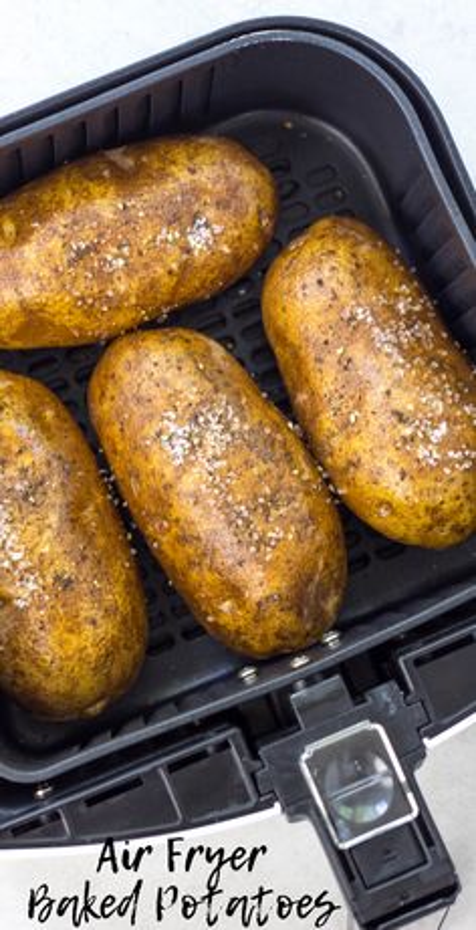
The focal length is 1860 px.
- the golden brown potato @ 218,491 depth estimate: 68 centimetres
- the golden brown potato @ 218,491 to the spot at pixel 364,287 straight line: 9 centimetres
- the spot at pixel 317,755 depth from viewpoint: 64 centimetres
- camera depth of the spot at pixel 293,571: 68 centimetres
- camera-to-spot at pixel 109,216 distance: 69 centimetres
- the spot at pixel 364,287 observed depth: 69 centimetres
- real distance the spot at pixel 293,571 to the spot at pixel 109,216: 15 centimetres
